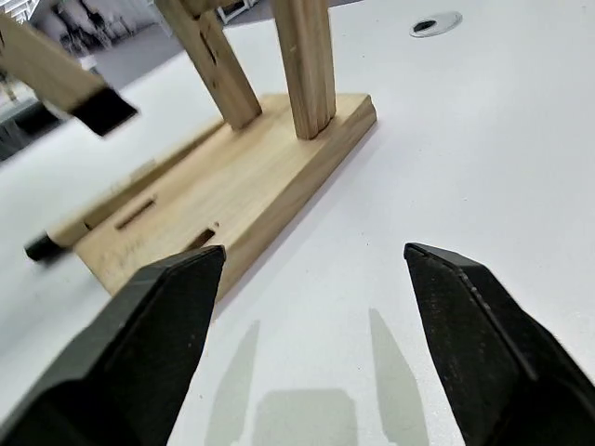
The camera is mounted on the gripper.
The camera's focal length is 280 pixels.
| lens-to-pixel <575, 331> distance (millimetres) | 114 |
| distance camera to pixel <280, 344> (millimetres) | 156 |
| pixel <422, 265> or pixel <324, 312> in front | pixel <422, 265> |
| pixel <229, 400> camera depth (millimetres) | 147 |
| front-most of pixel <435, 15>, pixel <269, 242> | pixel <269, 242> |
| dist pixel <435, 15> to pixel <269, 242> (millimetres) | 346 |
| pixel <422, 265>–pixel <280, 344> distance (millimetres) | 99 |
